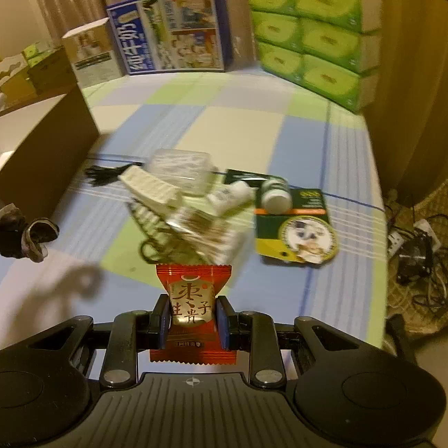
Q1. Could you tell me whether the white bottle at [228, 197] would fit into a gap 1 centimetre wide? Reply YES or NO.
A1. NO

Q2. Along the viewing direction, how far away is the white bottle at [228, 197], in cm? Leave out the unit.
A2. 28.8

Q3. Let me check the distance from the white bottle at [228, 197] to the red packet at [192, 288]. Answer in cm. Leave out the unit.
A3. 17.1

